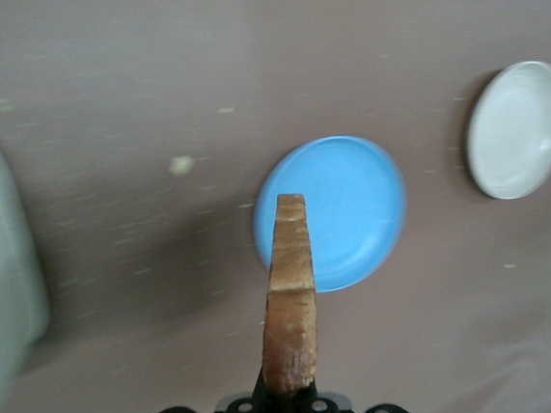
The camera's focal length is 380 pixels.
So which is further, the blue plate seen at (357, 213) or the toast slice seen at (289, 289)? the blue plate
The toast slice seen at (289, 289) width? 1.7 cm
